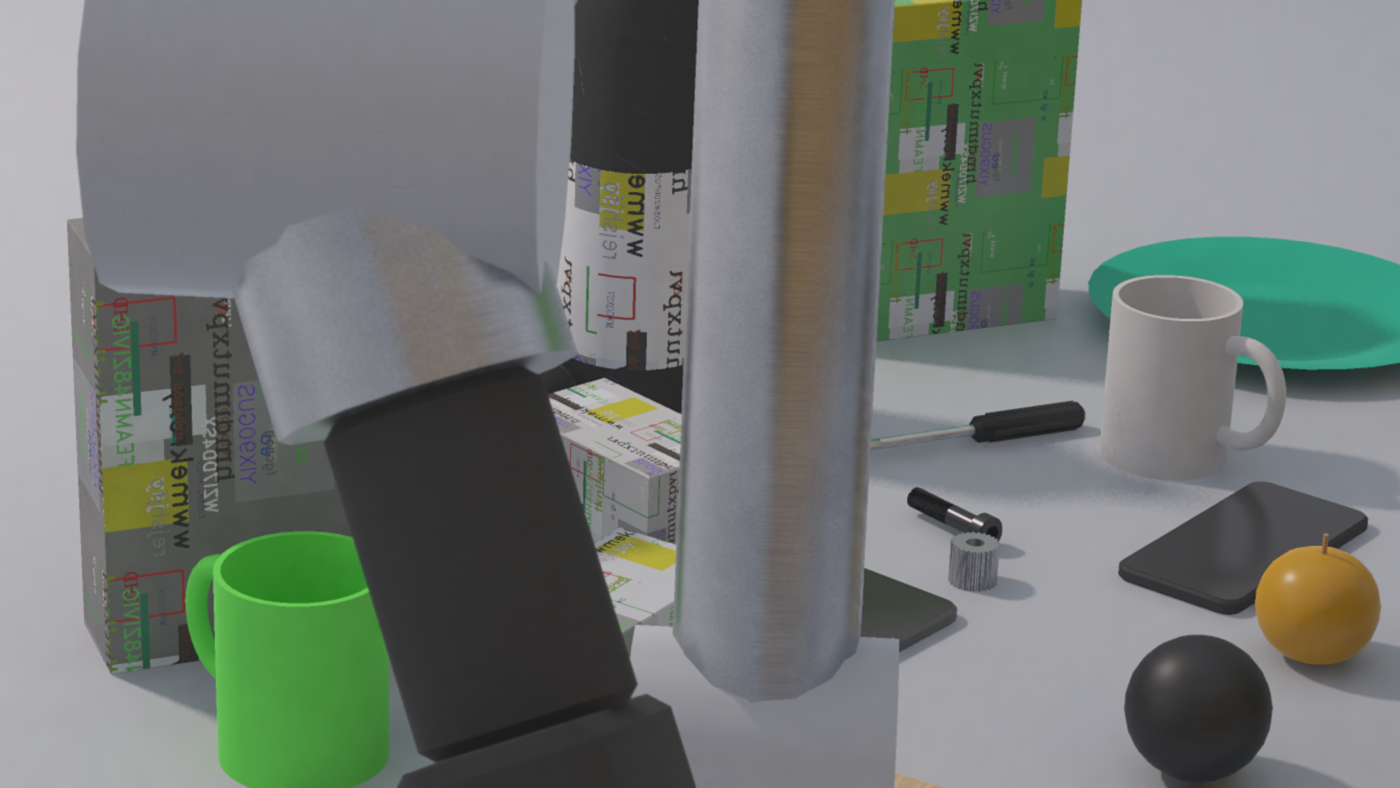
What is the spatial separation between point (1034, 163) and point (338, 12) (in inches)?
51.94

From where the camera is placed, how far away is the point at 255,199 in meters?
0.703

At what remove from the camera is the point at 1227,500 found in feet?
5.795

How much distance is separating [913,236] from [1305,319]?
0.261 metres

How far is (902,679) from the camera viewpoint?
5.176 ft

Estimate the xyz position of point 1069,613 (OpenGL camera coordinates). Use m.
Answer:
(0.186, -0.111, -1.651)

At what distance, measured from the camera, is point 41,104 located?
2.371m

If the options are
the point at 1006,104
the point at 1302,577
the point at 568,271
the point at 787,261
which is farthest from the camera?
the point at 1006,104

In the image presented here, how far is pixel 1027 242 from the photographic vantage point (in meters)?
2.005

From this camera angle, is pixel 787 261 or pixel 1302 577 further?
pixel 1302 577

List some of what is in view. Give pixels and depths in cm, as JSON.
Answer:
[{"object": "plate", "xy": [1283, 295], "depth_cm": 207.5}, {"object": "bolt", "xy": [954, 514], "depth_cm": 172.6}]

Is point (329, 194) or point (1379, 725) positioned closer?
point (329, 194)

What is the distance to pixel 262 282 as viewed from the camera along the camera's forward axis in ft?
2.342

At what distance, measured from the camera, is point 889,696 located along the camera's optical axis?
119.2 cm

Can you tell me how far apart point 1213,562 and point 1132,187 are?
62.9 cm

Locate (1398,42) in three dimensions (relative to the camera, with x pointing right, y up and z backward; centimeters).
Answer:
(56.2, 28.3, -263.8)

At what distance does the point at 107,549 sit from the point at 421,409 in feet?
2.797

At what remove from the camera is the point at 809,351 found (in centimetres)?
116.5
